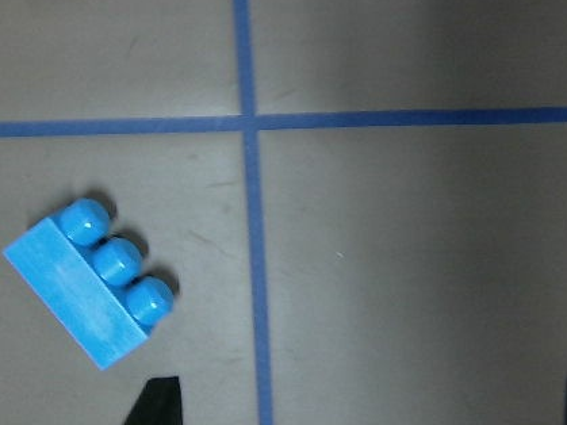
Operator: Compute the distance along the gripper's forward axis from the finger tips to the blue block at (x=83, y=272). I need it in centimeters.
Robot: 20.6 centimetres more.
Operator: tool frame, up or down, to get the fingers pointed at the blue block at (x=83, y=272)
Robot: The gripper should go down.
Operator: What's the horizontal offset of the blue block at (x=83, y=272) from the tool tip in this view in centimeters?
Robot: Approximately 15.9 centimetres to the left.
